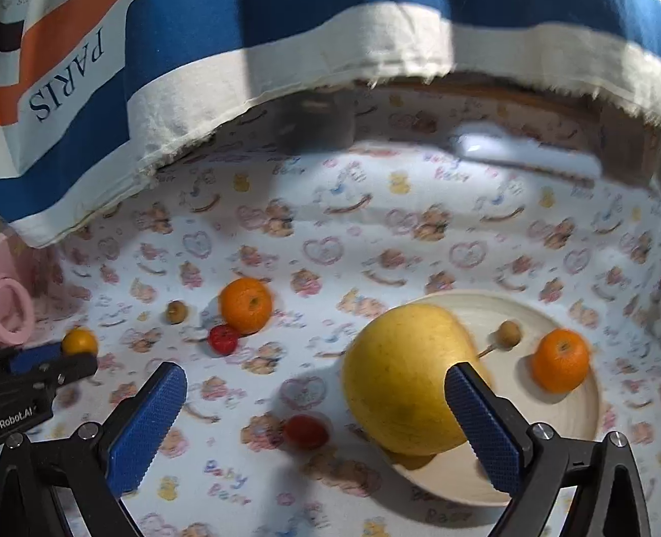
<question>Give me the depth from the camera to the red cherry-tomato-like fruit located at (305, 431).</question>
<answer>17.2 centimetres</answer>
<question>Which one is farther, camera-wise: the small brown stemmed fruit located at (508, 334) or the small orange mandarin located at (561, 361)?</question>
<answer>the small brown stemmed fruit</answer>
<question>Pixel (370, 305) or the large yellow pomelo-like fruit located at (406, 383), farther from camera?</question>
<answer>pixel (370, 305)</answer>
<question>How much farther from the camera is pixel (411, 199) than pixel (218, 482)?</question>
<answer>8.3 centimetres</answer>
